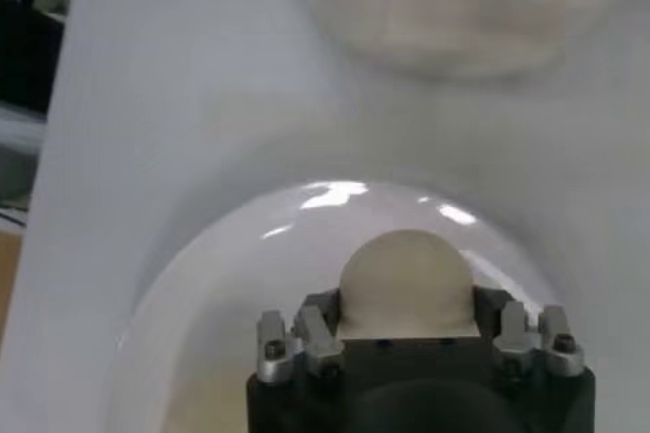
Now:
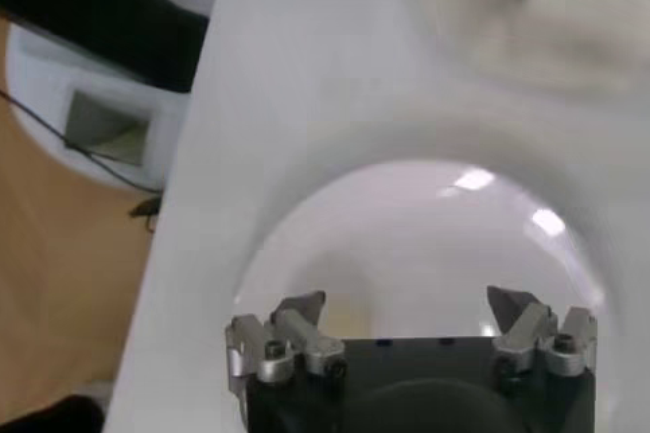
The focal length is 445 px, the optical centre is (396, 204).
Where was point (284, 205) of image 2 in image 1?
[171, 249]
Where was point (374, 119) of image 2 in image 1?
[269, 137]
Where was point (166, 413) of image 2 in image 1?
out of view
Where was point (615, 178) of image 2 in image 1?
[552, 172]
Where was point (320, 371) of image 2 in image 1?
on the gripper
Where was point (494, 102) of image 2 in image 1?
[405, 103]
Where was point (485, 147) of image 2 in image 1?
[400, 155]
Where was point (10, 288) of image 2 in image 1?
out of view
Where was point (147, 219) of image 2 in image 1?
hidden
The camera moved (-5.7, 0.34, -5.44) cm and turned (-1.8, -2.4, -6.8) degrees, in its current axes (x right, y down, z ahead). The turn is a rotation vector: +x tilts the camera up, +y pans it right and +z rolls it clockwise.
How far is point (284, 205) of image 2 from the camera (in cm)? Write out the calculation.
In image 1: (171, 249)
Lens distortion: small
With the camera's turn undone = (171, 249) rotated by (1.8, 2.4, 6.8) degrees = (191, 209)
Shift in x = 191 − 284 = -93 px
Pixels from centre = 191 − 396 = -205 px
Depth = (focal length × move right − pixels from centre × move ahead) ÷ shift = (445 × (-5.7) − (-205) × (-5.44)) ÷ (-93) = (-2536.5 − 1115.2) ÷ (-93) = -3651.7 ÷ (-93) = 39.3 cm
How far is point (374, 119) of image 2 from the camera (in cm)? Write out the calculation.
In image 1: (269, 137)
Lens distortion: small
With the camera's turn undone = (269, 137) rotated by (1.8, 2.4, 6.8) degrees = (298, 110)
Shift in x = 298 − 374 = -76 px
Pixels from centre = 298 − 396 = -98 px
Depth = (focal length × move right − pixels from centre × move ahead) ÷ shift = (445 × (-5.7) − (-98) × (-5.44)) ÷ (-76) = (-2536.5 − 533.12) ÷ (-76) = -3069.62 ÷ (-76) = 40.4 cm
